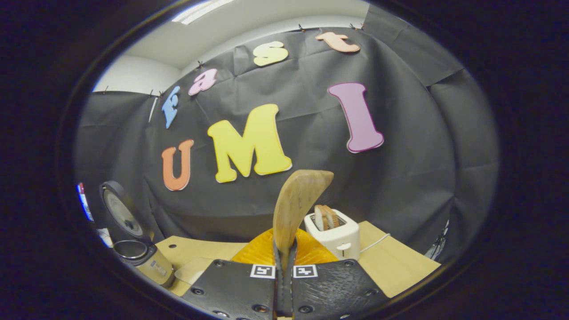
> I'm trying to tell which is farther from the camera, the wooden spoon at 297,209 or the toaster at 334,234.
The toaster
> What's the 3D distance the spot at pixel 225,126 to the wooden spoon at 297,209?
635 mm
> Which of these is closer to the viewer: the spot at pixel 362,162 or the spot at pixel 230,195?
The spot at pixel 362,162
> distance from camera to the spot at pixel 218,179?
612 mm
> How far is the spot at pixel 260,100 from where the picture was taken?
566 mm
